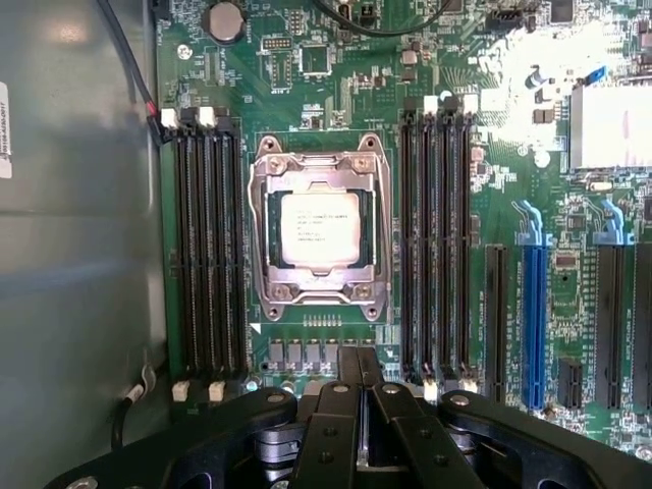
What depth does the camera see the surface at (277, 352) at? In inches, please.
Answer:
8.9 in
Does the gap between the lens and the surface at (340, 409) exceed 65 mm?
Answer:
Yes
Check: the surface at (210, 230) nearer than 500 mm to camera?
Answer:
Yes
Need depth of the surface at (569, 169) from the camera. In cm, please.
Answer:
21.6 cm
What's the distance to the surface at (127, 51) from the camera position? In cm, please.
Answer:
19.5 cm
